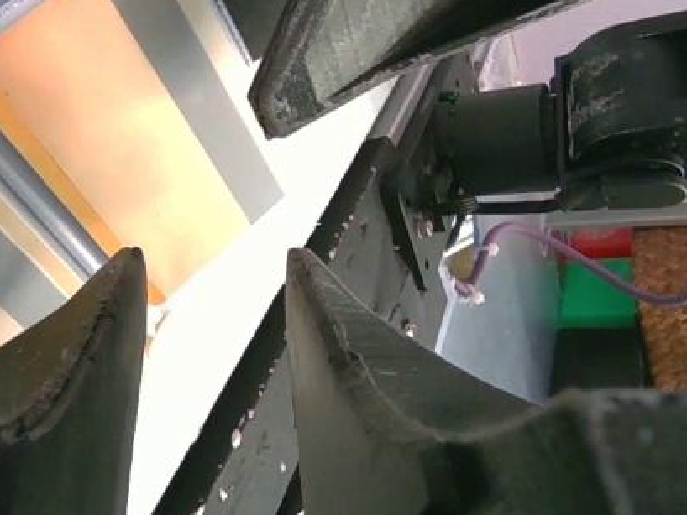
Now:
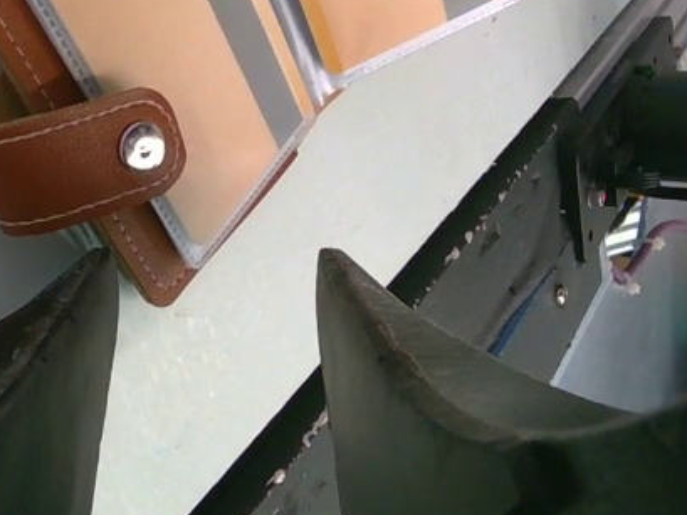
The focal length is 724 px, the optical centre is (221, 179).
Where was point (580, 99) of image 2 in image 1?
[393, 136]
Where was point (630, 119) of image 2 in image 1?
[443, 146]
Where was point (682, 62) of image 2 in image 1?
[480, 82]
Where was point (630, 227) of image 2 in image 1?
[465, 238]
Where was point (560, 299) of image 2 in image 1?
[409, 333]
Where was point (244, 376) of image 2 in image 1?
out of view
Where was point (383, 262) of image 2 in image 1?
[219, 360]
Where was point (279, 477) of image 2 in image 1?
out of view
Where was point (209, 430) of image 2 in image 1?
out of view
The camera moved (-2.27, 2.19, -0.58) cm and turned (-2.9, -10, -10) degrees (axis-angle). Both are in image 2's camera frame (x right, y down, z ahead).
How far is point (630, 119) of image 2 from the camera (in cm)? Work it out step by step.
Same point in image 1: (443, 146)
Lens distortion: small
With the camera's turn undone = (443, 146) rotated by (2.9, 10, 10) degrees = (597, 159)
Shift in y = 159 - 119 = 40 px
Pixels from centre = 159 - 179 = -20 px
Depth = (focal length · move down - pixels from centre · move ahead) / shift = (724 · 2.19 - (-20) · (-0.58)) / 40 = (1585.56 - 11.6) / 40 = 1573.96 / 40 = 39.3 cm
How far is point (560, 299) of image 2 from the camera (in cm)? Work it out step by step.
Same point in image 1: (409, 333)
Lens distortion: small
With the camera's turn undone = (409, 333) rotated by (2.9, 10, 10) degrees = (519, 346)
Shift in y = 346 - 299 = 47 px
Pixels from centre = 346 - 179 = 167 px
Depth = (focal length · move down - pixels from centre · move ahead) / shift = (724 · 2.19 - 167 · (-0.58)) / 47 = (1585.56 - (-96.86)) / 47 = 1682.42 / 47 = 35.8 cm
